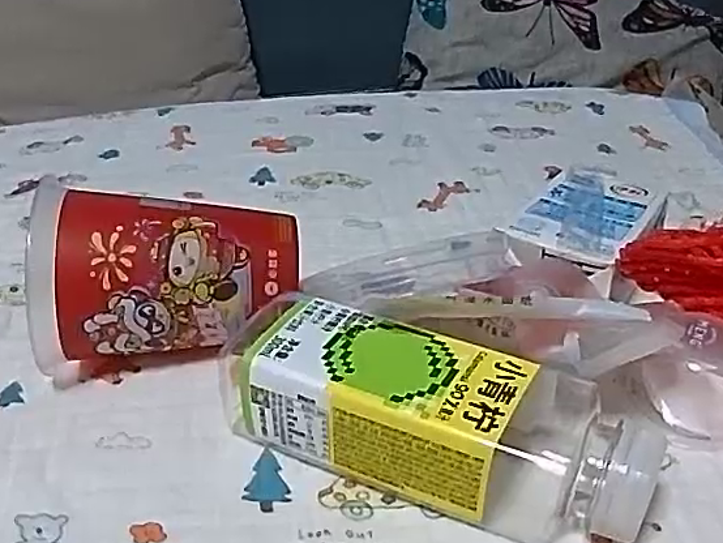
Operator: Splitting the photo down the middle, which half would be wrong to throw away if the red cartoon-printed cup at <125, 274> is needed, left or right?
Robot: left
Operator: Hauling the bottle at <495, 439> over to the red cartoon-printed cup at <125, 274>, which side of the bottle at <495, 439> is the leading side, right or left?
Robot: left
